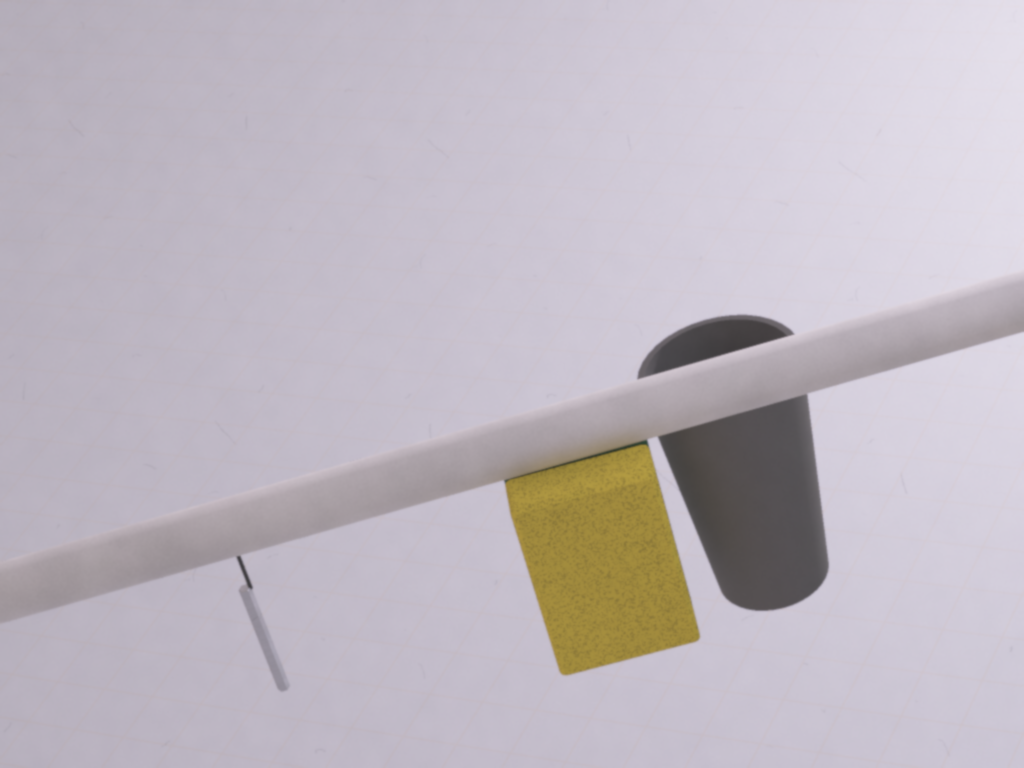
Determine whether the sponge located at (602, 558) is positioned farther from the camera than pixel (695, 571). no
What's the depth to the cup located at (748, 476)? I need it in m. roughly 1.23 m
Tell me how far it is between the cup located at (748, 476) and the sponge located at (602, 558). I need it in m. roughly 0.07 m
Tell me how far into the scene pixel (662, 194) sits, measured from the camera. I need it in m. roughly 2.05 m
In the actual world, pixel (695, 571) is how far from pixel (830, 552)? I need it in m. roughly 0.08 m
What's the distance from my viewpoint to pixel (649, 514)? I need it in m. roughly 1.21 m
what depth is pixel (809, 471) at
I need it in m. roughly 1.25 m
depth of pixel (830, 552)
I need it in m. roughly 1.73 m
